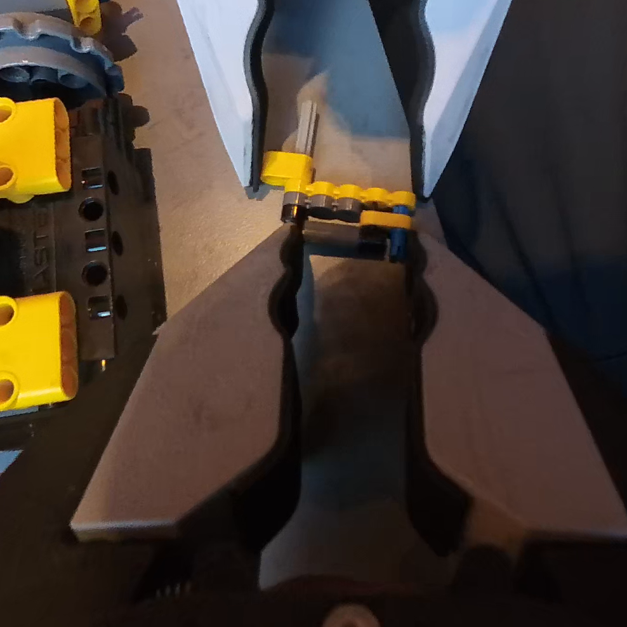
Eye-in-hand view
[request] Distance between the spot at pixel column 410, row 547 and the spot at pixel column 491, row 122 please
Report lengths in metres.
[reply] 0.21 metres
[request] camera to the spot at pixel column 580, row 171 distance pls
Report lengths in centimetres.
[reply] 25 centimetres
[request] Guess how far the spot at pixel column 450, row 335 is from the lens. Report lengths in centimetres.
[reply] 9 centimetres
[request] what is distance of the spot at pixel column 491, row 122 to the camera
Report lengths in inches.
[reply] 10 inches
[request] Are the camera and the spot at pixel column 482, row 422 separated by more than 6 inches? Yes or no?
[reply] no
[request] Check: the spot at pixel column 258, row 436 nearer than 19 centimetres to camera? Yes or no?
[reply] yes
